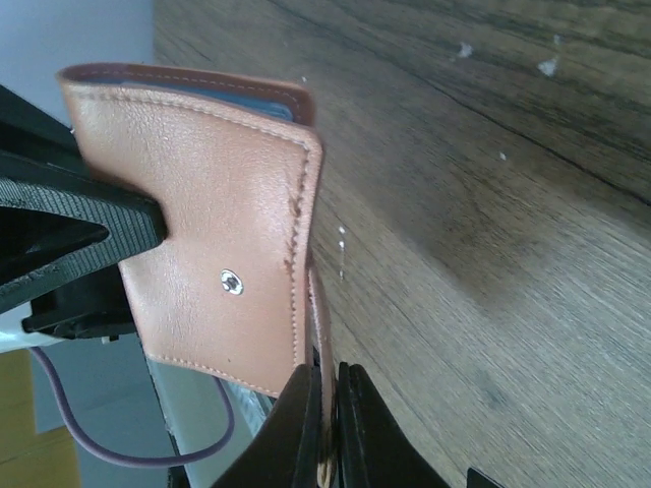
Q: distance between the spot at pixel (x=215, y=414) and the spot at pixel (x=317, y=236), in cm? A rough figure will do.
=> Looks like 35 cm.
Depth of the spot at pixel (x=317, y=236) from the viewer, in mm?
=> Maybe 247 mm.
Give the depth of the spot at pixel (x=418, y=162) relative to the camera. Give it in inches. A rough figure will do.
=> Maybe 7 in.
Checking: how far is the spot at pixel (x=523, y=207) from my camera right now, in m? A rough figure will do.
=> Estimated at 0.14 m.
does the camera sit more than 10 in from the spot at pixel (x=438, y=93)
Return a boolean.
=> False
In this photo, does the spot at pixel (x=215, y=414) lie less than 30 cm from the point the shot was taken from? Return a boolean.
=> False
